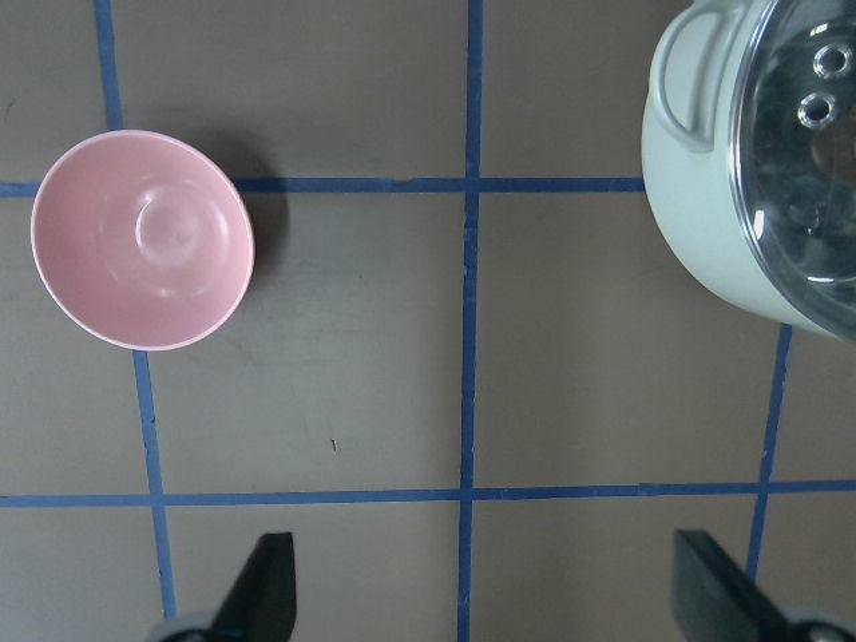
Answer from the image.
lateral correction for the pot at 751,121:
Right.
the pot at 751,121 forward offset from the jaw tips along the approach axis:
16 cm.
